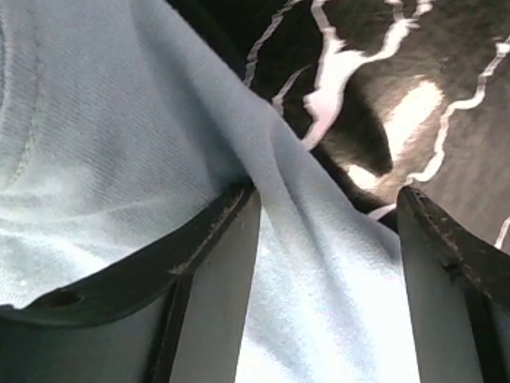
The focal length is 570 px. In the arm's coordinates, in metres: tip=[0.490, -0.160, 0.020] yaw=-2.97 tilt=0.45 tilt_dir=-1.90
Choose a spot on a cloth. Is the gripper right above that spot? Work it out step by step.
Cloth: at (53, 122)
Where the gripper would land: (321, 191)
Error right in the picture ≈ -0.060 m
Error up in the picture ≈ 0.029 m
Picture right, in the arm's axes = (cos(yaw), sin(yaw)) = (cos(-2.97), sin(-2.97)) = (-0.985, -0.171)
Picture up, in the arm's axes = (-sin(yaw), cos(yaw)) = (0.171, -0.985)
Move = error right × picture right + error up × picture up = -0.060 × (-0.985, -0.171) + 0.029 × (0.171, -0.985) = (0.064, -0.018) m
Goal = tip + move = (0.490, -0.160) + (0.064, -0.018) = (0.554, -0.178) m
Distance to move = √(0.064² + (-0.018)²) = 0.066 m
Lined up (within 0.02 m)? 0.066 ≥ 0.02, so no
